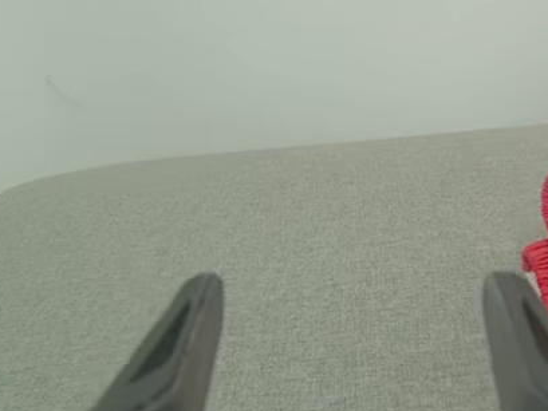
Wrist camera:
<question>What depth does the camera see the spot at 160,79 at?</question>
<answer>Approx. 658 mm</answer>
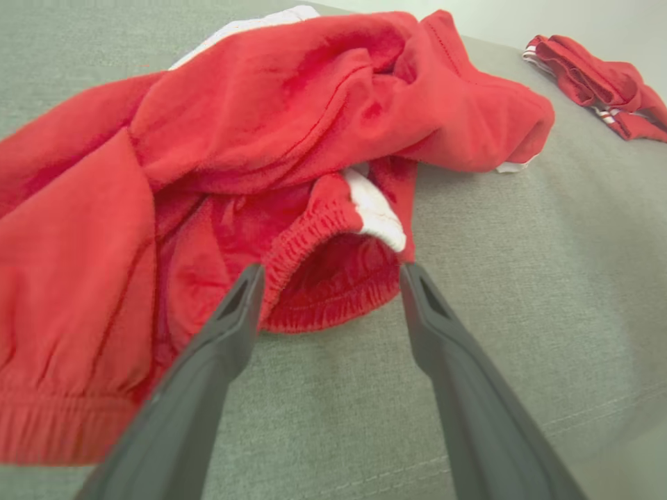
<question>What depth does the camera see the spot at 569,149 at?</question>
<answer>Approx. 306 mm</answer>
